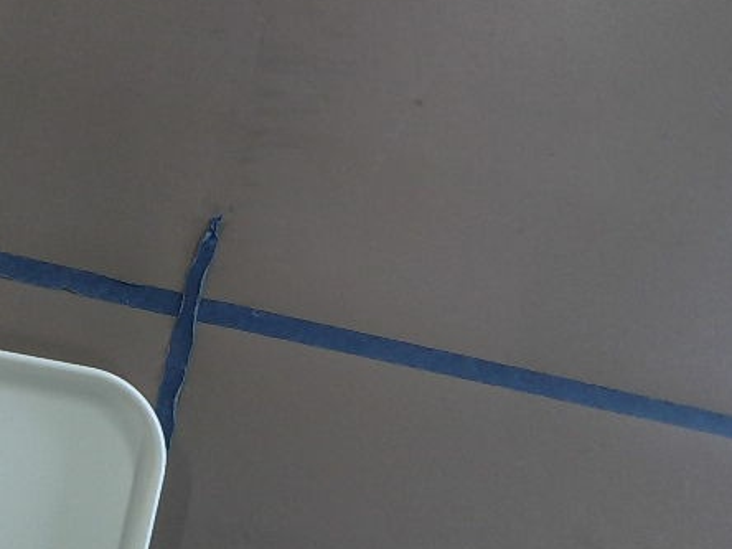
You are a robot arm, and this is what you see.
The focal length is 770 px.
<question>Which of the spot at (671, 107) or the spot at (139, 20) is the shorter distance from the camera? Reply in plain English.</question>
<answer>Measured from the camera, the closer of the spot at (671, 107) and the spot at (139, 20) is the spot at (139, 20).</answer>
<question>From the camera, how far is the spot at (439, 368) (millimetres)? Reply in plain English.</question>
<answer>The camera is separated from the spot at (439, 368) by 330mm.</answer>
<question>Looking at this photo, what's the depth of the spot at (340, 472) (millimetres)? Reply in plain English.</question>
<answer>Relative to the camera, the spot at (340, 472) sits at a depth of 313mm.</answer>
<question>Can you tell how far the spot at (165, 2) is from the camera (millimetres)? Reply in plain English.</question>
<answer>Relative to the camera, the spot at (165, 2) sits at a depth of 317mm.</answer>
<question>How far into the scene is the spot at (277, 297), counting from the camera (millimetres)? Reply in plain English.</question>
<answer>The spot at (277, 297) is at a depth of 315mm.</answer>
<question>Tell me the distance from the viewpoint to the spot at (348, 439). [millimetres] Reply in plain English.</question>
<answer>The distance between the lens and the spot at (348, 439) is 315mm.</answer>
